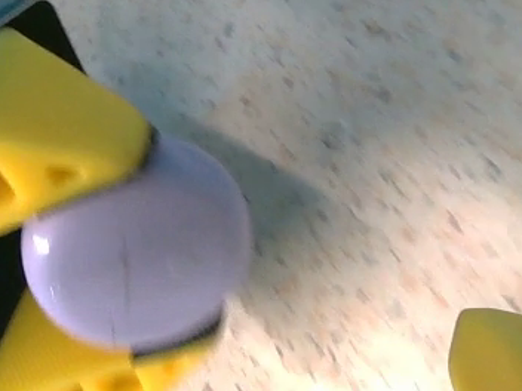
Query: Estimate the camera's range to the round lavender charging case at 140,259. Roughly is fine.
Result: It's 11 cm away.
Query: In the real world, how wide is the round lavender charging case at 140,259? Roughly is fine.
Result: It's about 5 cm across.
